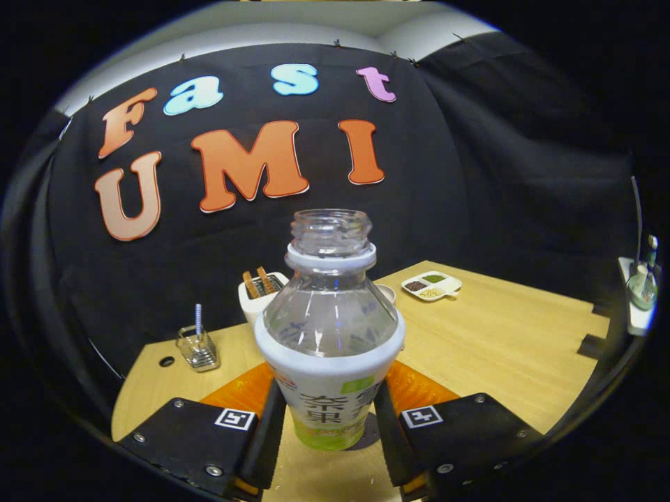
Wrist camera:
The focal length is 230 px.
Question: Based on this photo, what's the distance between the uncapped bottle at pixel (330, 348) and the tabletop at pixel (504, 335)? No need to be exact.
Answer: 46 cm

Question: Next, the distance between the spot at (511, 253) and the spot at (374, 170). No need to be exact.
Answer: 79 cm

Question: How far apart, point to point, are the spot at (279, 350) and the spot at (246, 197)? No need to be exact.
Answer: 65 cm

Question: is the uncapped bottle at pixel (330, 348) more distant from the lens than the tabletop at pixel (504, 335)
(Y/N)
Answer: N

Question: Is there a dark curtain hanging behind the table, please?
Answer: Yes, a black curtain hangs behind the table.

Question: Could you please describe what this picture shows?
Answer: A gripper with orange and black parts holds a clear plastic bottle over a light wooden table with a few small kitchen items, in front of a black curtain with colorful letters reading "Fast UMI".

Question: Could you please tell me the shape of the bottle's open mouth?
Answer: Round, like a circle.

